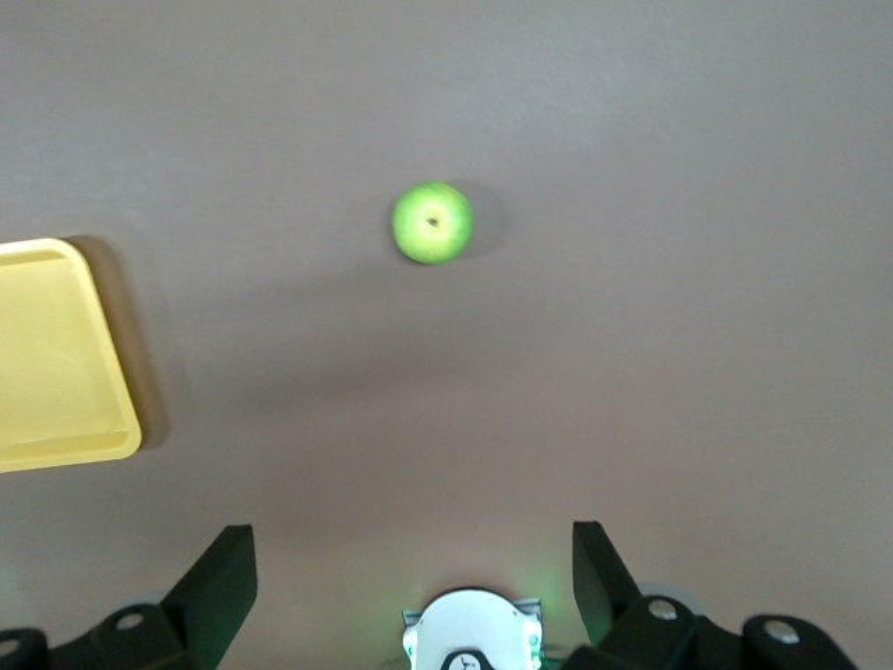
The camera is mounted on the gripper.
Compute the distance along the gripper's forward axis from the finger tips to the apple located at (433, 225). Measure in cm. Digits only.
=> 36.2
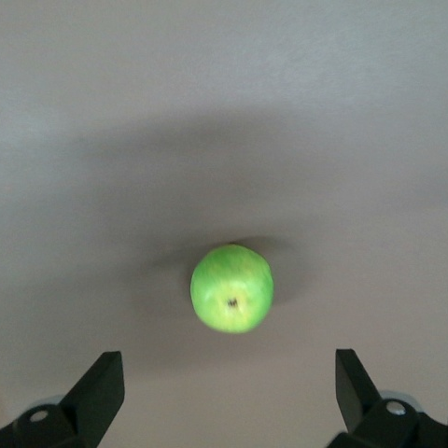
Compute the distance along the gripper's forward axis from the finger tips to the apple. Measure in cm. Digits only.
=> 15.0
